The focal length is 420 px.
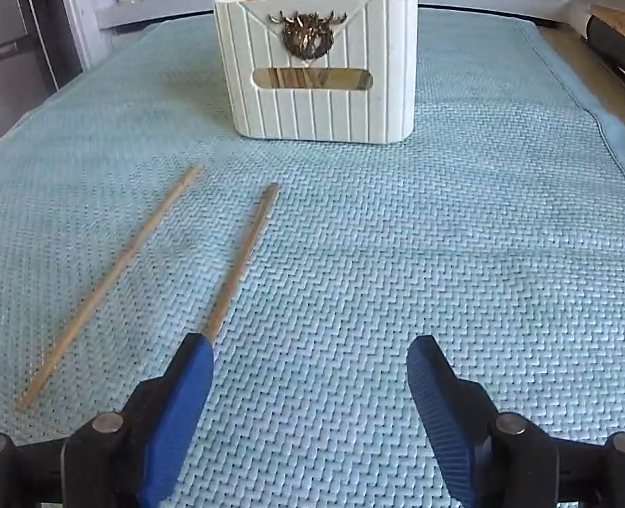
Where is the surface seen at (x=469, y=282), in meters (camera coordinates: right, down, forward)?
(0.091, 0.017, 0.230)

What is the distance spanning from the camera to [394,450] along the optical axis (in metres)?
0.168

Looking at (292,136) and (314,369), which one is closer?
(314,369)

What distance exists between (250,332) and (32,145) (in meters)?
0.405

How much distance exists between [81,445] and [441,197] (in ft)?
0.876

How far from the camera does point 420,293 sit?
8.98 inches

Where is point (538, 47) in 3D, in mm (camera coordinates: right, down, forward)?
(355, -316, 520)

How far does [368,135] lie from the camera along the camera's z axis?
331 millimetres

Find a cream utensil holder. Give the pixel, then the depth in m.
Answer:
(322, 80), 0.304 m

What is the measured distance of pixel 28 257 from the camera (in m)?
0.273

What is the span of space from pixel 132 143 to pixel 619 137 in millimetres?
497

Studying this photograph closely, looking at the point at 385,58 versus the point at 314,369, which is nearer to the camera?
the point at 314,369

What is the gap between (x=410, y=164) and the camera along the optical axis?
0.311m

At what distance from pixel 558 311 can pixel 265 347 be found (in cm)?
16.5

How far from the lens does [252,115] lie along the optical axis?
340mm

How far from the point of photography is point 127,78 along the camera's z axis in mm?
526

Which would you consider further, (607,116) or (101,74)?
(101,74)

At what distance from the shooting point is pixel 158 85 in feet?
1.593
